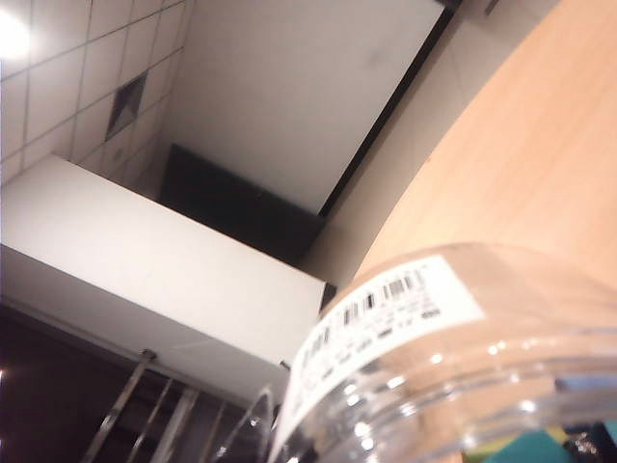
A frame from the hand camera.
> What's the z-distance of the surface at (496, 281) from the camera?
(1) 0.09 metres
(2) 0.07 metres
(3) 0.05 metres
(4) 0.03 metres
1
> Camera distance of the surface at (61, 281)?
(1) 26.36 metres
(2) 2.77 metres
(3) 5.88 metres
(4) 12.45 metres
2
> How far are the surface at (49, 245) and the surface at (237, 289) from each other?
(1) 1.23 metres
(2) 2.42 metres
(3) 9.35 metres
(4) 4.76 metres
1
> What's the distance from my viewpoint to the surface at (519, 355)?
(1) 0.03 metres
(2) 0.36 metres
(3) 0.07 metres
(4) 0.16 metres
3
